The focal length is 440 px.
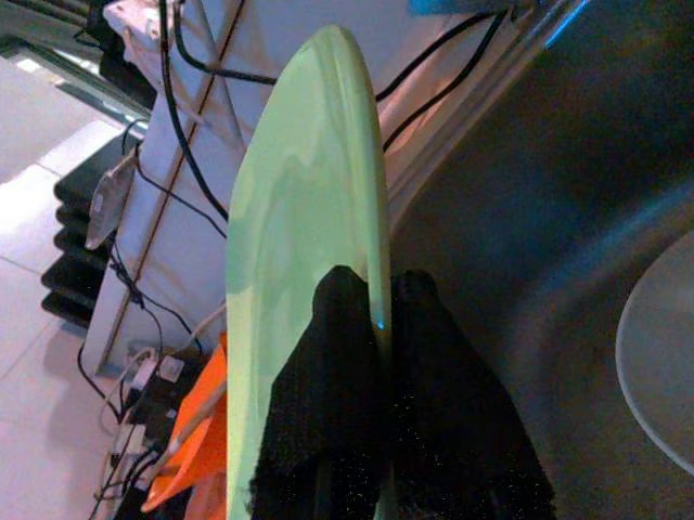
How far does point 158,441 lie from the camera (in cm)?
70.1

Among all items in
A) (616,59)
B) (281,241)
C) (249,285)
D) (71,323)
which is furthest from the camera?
(71,323)

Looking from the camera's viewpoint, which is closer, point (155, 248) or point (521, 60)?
point (521, 60)

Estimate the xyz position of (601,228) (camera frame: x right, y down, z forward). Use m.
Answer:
(0.212, -0.022, 0.359)

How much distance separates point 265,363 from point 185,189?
36.4 cm

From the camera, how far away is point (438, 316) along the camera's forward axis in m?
0.074

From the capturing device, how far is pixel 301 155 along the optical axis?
16.4cm

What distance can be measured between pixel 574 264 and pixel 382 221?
1.154 feet

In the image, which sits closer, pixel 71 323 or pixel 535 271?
pixel 535 271

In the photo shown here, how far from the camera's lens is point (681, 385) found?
0.861 feet

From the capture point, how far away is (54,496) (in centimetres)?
72.1

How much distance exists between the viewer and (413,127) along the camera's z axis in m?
0.424

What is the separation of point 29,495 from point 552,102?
93.1 cm

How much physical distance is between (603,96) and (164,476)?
1.694 ft

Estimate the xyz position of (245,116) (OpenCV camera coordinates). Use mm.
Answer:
(-104, -140, 437)

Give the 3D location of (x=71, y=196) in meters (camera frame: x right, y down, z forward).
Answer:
(-0.393, -0.082, 0.607)

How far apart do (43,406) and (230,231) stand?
30.34 inches

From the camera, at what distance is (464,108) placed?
1.164ft

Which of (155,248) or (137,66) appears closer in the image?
(137,66)

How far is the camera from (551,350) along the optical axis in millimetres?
374

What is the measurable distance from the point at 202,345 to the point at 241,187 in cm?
55.5

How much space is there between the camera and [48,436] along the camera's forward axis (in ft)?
2.504

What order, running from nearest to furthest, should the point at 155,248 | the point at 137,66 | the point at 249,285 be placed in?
the point at 249,285 → the point at 137,66 → the point at 155,248
